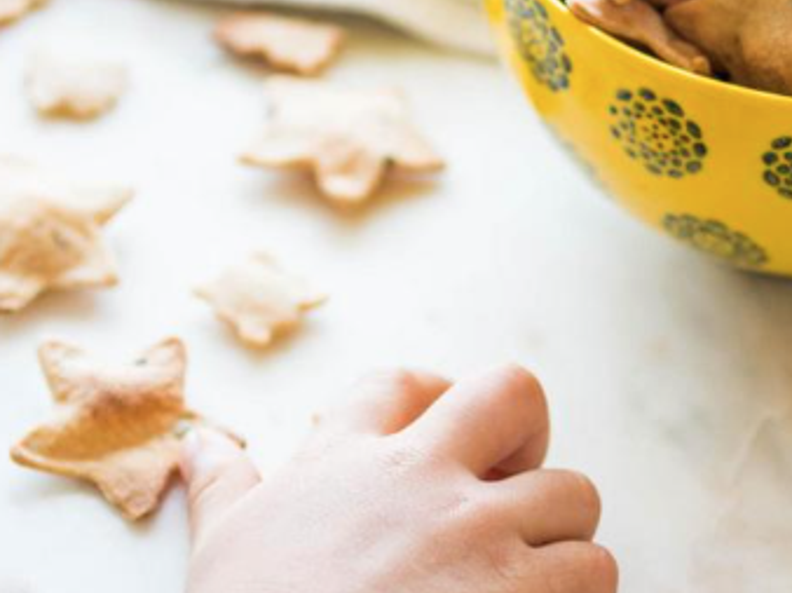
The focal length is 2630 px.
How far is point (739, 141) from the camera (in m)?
0.434
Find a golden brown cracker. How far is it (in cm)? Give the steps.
Position in the image: (340, 137)
Opposite edges: (268, 120), (441, 158)
Size in the image = √((441 - 268)² + (158 - 120)²) = 177 px
Physical size ≈ 3.4 cm
Depth = focal length · physical size / size in the image = 2630 · 3.4 / 177 = 50.5 cm
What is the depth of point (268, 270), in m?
0.486
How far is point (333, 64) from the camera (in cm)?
53.9
